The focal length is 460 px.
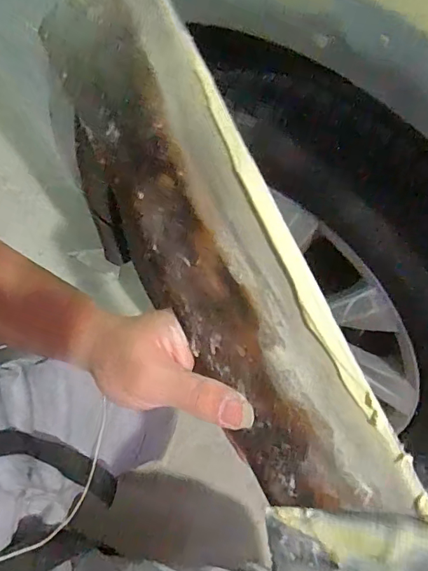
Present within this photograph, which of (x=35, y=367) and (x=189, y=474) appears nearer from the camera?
(x=35, y=367)

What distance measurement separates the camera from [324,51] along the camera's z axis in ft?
0.995

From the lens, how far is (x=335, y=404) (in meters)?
0.225

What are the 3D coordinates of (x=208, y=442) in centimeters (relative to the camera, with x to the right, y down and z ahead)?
(-0.7, 26.8, 81.3)

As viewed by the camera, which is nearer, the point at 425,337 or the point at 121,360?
the point at 121,360

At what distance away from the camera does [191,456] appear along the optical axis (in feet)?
2.658

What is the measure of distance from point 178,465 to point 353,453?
63.4 cm

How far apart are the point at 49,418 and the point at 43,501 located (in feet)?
0.322

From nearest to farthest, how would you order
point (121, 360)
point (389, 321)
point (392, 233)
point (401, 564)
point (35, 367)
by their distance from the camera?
point (401, 564) < point (121, 360) < point (392, 233) < point (389, 321) < point (35, 367)

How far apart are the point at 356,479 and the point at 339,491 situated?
0.015 metres

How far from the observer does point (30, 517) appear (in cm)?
48.5

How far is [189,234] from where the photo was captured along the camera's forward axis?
0.821 feet

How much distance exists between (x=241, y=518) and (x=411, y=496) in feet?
1.956

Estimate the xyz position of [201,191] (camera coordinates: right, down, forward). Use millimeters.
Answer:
(-6, -49, 239)

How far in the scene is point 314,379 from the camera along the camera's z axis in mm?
229

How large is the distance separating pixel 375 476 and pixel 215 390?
0.293 ft

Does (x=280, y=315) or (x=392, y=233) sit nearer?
(x=280, y=315)

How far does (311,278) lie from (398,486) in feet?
0.341

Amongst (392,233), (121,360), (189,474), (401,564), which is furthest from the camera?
(189,474)

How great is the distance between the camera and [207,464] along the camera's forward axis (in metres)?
0.800

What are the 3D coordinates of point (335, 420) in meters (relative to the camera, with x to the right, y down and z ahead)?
(0.060, 0.065, 0.228)

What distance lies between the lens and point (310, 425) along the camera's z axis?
0.780 feet

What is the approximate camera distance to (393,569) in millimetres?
219
